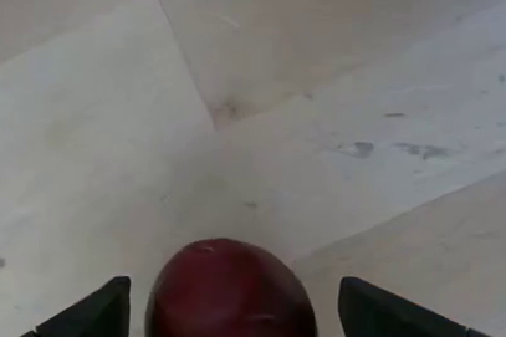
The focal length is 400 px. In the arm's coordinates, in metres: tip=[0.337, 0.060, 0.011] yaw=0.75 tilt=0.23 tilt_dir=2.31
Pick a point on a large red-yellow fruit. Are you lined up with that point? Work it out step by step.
Large red-yellow fruit: at (230, 315)
Going straight down, the gripper lands at: (233, 291)
Offset right in the picture ~ -0.002 m
Offset up in the picture ~ 0.001 m
Picture right, in the arm's axes = (cos(yaw), sin(yaw)) = (cos(0.75), sin(0.75)) = (0.732, 0.682)
Picture up, in the arm's axes = (-sin(yaw), cos(yaw)) = (-0.682, 0.732)
Move = offset right * picture right + offset up * picture up = -0.002 * (0.732, 0.682) + 0.001 * (-0.682, 0.732) = (-0.002, -0.001) m
Target = tip + move = (0.337, 0.060) + (-0.002, -0.001) = (0.335, 0.059) m
Length of the move = sqrt((-0.002)**2 + (-0.001)**2) = 0.002 m
Lined up (within 0.02 m)? 0.002 < 0.02, so yes
